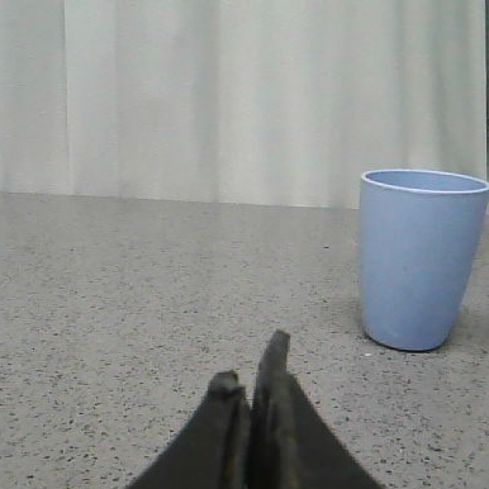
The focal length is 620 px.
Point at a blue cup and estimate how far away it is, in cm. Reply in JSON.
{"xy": [423, 257], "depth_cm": 36.5}
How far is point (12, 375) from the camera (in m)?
0.344
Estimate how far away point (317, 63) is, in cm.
74.1
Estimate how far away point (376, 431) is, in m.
0.308
